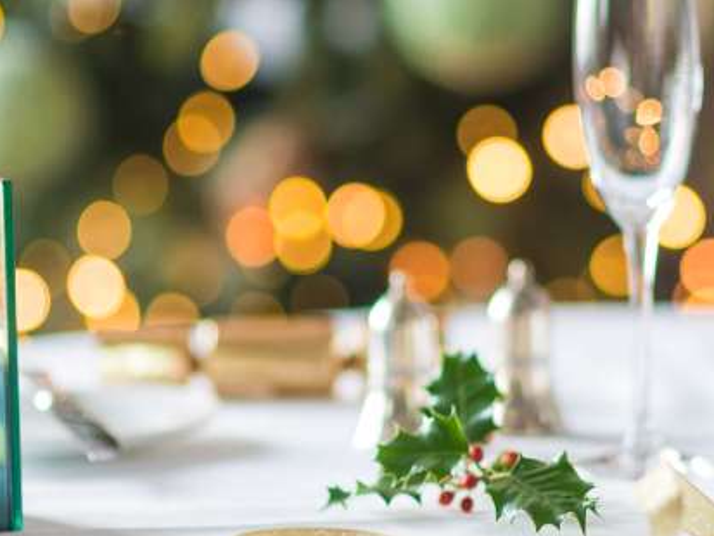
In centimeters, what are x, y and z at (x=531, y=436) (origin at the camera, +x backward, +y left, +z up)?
(-117, -11, -11)

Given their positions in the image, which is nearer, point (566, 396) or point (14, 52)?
point (566, 396)

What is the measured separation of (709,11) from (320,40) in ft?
1.54

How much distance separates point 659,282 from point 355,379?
4.30ft

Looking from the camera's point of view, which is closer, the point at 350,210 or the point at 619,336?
the point at 619,336

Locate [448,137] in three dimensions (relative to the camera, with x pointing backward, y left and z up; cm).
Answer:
(-231, -11, 16)

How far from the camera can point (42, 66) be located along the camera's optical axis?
2.27 meters

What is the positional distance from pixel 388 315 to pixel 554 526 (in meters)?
0.29

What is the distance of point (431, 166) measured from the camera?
2.31m

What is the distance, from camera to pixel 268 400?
1289 millimetres

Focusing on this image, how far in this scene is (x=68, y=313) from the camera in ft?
8.10

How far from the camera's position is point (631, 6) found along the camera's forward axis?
1006 millimetres

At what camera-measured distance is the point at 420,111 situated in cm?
228

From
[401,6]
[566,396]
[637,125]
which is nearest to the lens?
[637,125]

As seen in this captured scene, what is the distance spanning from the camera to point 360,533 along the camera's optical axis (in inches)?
34.3

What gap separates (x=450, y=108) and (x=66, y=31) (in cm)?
48

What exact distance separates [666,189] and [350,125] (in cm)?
124

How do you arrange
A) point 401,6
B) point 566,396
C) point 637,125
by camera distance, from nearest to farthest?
point 637,125
point 566,396
point 401,6

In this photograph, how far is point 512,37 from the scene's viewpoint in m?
2.12

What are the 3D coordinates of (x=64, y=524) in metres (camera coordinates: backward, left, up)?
(-0.98, 0.15, -0.13)

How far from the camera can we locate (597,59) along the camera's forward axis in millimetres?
1021

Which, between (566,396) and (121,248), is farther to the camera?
(121,248)

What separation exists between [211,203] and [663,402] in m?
1.21
